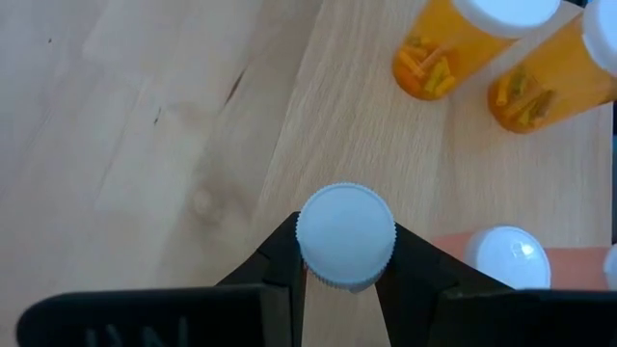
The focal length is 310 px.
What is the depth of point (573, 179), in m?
0.18
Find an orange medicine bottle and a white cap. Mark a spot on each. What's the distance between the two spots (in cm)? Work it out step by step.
Orange medicine bottle: pixel (562, 80), depth: about 14.2 cm
White cap: pixel (345, 229), depth: about 8.2 cm
Gap across the image: about 12.1 cm
Depth gap = 14.2 - 8.2 = 6.0 cm
Distance = sqrt(gap across the image^2 + depth gap^2) = sqrt(12.1^2 + 6.0^2) = 13.5 cm
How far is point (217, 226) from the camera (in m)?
0.19
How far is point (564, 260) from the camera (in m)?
0.13
